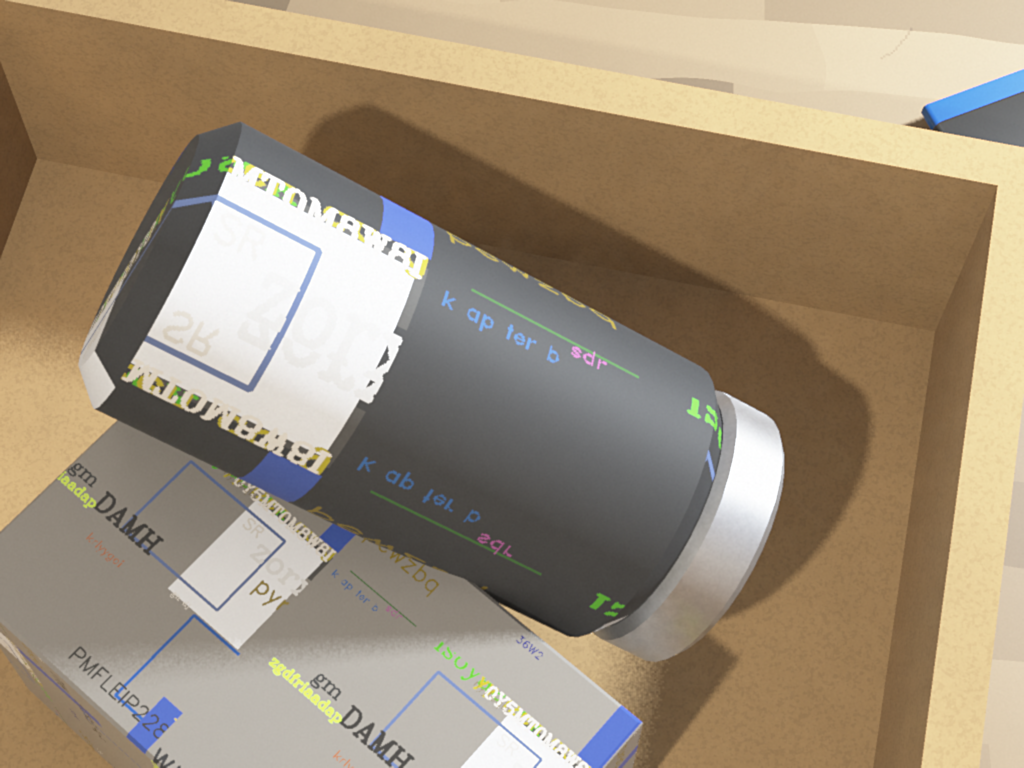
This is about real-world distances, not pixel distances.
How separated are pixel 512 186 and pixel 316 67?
5.9 centimetres

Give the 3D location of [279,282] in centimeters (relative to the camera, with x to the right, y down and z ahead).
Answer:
(-4.3, -1.9, 37.6)

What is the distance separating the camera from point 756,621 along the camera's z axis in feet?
1.604

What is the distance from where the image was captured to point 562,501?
0.394m

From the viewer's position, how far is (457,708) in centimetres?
40.0

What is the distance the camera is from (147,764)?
408mm

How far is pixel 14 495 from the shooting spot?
19.73 inches

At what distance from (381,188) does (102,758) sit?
0.509 feet

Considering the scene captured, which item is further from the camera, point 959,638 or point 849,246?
point 849,246

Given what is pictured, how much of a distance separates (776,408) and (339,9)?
0.167 meters

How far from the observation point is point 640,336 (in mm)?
420

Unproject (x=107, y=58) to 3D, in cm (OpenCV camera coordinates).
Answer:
(-9.6, -7.8, 49.0)

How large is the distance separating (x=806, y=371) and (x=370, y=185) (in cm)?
11.9

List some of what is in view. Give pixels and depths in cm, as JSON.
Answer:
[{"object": "jar", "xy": [431, 398], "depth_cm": 38.5}]

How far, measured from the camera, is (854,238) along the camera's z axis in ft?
1.610

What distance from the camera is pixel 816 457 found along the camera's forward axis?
50.7 cm

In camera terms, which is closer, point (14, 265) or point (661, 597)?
point (661, 597)
